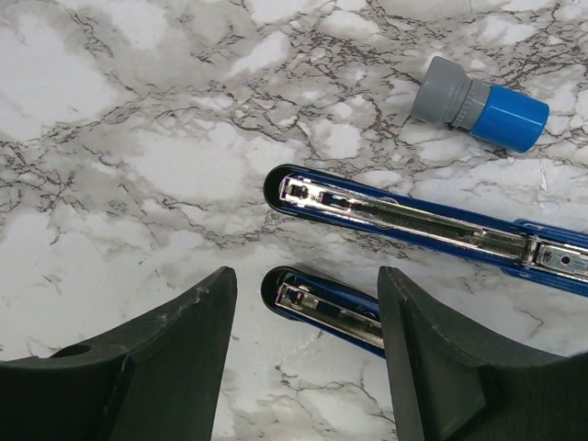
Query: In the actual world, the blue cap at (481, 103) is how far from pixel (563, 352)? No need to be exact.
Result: Around 15 centimeters, point to point.
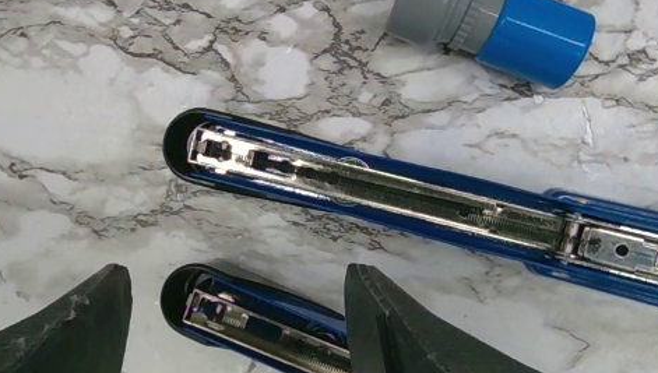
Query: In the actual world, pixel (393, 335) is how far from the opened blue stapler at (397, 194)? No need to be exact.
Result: Around 11 centimeters, point to point.
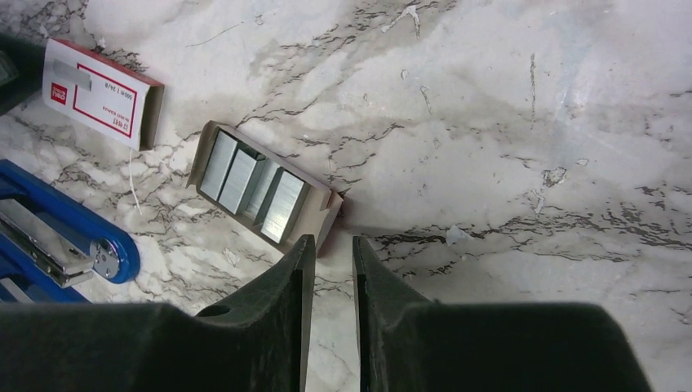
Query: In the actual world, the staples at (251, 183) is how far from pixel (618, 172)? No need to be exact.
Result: Around 15 centimeters, point to point.
